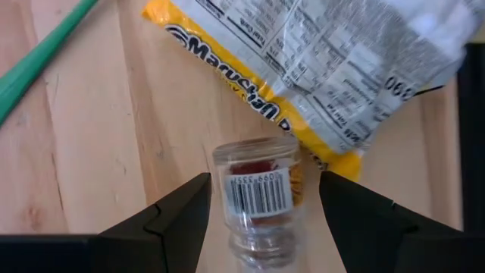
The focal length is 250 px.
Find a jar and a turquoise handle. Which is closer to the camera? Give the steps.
Jar: pixel (258, 175), depth ≈ 10.0 cm
Turquoise handle: pixel (20, 76), depth ≈ 12.9 cm
Depths: 10.0 < 12.9
Closer to the camera: jar
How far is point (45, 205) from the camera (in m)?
0.136
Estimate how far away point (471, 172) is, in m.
0.150
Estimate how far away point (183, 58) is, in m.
0.134
